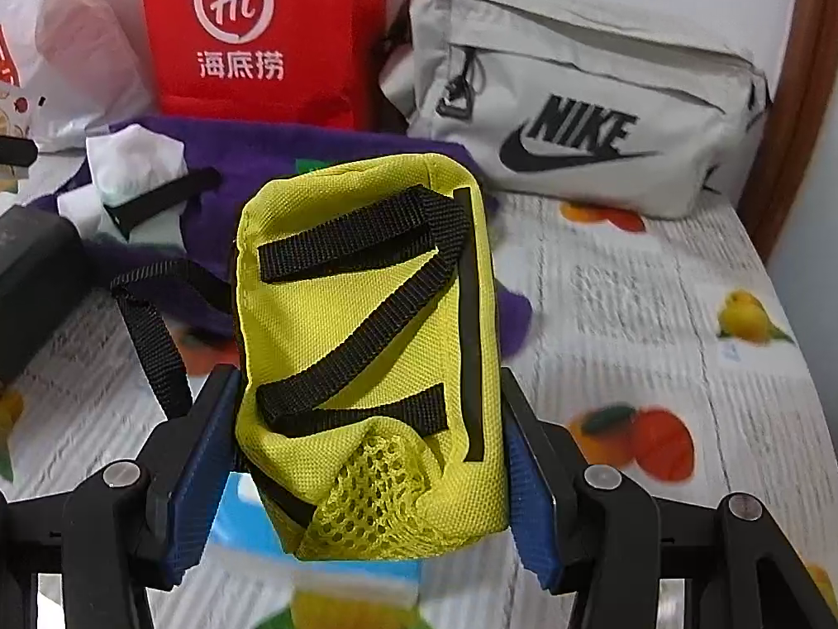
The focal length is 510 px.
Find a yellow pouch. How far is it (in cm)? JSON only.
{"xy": [365, 363], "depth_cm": 11.1}
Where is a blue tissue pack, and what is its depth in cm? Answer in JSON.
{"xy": [352, 576], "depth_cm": 15.2}
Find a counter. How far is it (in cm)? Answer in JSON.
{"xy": [642, 346], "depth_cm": 30.0}
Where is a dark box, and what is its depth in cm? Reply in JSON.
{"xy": [2, 283], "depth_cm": 25.5}
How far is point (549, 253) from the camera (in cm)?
37.9
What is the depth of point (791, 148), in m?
0.439
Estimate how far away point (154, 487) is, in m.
0.070
